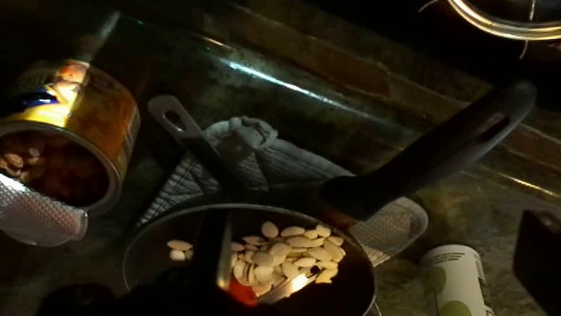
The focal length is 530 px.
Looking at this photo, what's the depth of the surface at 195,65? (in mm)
about 334mm
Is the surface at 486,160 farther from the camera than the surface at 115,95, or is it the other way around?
the surface at 486,160
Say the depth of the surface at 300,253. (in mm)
about 436mm
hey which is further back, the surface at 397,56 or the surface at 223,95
the surface at 397,56
